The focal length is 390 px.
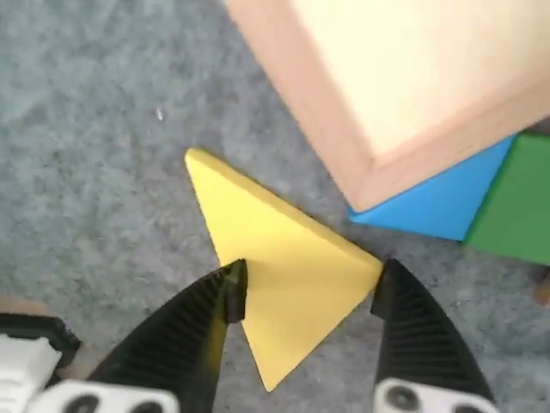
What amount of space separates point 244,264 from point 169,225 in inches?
1.03

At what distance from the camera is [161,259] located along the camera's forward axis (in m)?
0.126

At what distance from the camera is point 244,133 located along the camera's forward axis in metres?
0.106

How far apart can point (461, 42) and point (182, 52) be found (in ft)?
0.219

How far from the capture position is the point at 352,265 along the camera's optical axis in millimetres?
116

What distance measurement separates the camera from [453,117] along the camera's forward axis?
9.7cm

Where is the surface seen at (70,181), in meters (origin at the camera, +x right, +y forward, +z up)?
(-0.063, 0.115, 0.007)

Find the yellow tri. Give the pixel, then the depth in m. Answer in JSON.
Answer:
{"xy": [280, 259], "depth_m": 0.118}

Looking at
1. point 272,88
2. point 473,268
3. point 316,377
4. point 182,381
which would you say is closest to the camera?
point 182,381

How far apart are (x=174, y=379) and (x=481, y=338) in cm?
10.7

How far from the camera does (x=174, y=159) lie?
0.110m

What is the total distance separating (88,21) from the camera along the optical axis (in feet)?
0.310

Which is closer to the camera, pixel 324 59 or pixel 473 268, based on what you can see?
pixel 324 59

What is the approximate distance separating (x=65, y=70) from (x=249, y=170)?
54mm

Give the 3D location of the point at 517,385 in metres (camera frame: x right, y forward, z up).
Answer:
(0.087, 0.144, -0.066)

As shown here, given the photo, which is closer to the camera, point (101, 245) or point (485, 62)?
point (485, 62)

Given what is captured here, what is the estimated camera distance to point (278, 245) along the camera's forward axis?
11.6 centimetres

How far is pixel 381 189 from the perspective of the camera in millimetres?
104
